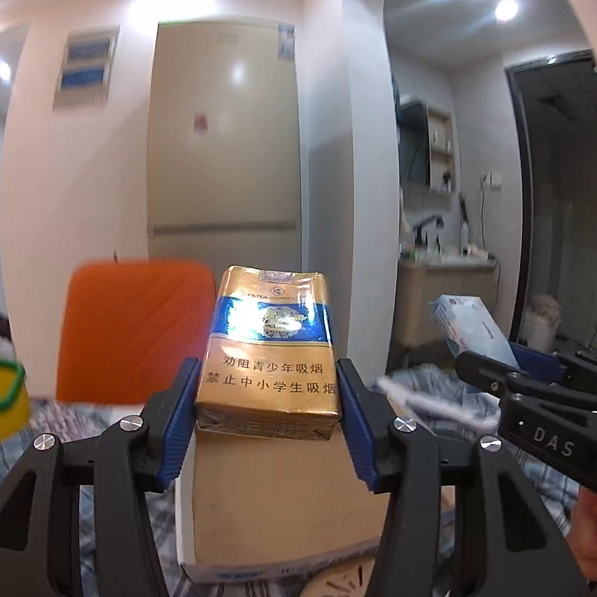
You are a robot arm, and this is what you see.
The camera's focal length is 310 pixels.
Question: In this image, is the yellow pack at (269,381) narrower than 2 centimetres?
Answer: no

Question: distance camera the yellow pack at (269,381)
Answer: Maybe 10.3 centimetres.

